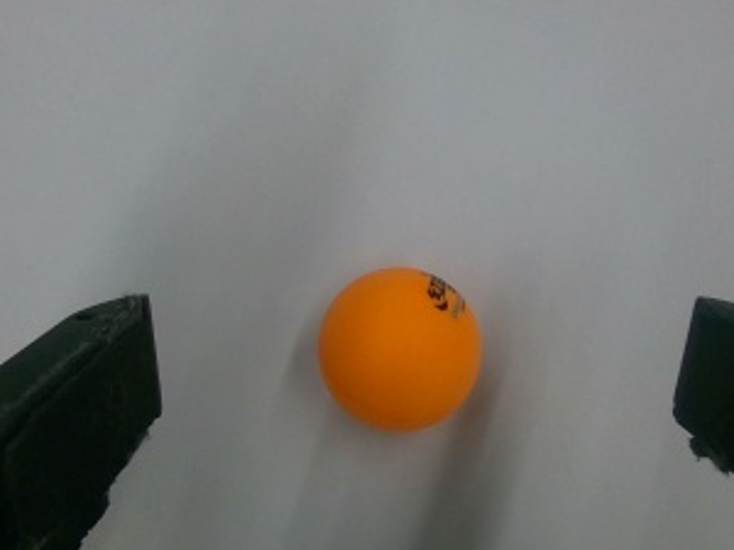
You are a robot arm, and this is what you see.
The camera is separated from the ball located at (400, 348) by 12.1 centimeters.
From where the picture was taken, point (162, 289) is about 17.5 centimeters away.
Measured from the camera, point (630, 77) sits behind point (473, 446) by 2.3 centimeters.
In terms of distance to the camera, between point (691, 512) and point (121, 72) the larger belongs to point (121, 72).
